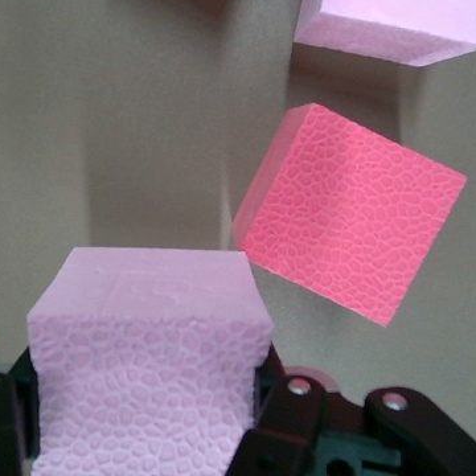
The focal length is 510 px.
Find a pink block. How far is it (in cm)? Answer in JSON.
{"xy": [344, 210], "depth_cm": 17.8}
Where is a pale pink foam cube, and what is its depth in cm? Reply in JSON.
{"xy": [150, 340], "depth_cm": 12.5}
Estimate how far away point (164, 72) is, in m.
0.238
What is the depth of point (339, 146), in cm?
17.6
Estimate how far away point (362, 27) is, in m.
0.186
